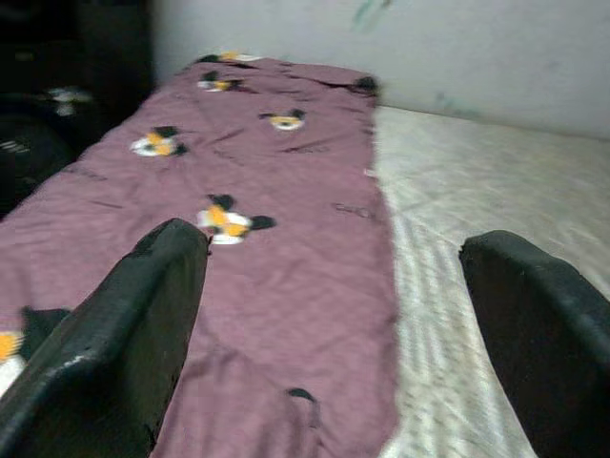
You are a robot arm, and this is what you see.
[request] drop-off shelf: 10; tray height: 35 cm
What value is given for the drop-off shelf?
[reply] The drop-off shelf value is 10.
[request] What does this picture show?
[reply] A mauve cloth with black, white and orange designs is spread over a pale surface beside a wall, with two dark gripper fingers in the foreground.
[request] If I'm looking through this camera, how far away is the point at (353, 424), in centimetres? Roughly is fine.
[reply] 40
[request] For this image, determine the depth of the blanket at (277, 239). Report lengths in centimetres. Roughly is fine.
[reply] 63
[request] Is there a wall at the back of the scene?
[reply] Yes, there is.
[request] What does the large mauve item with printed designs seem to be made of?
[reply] It seems to be made of fabric.
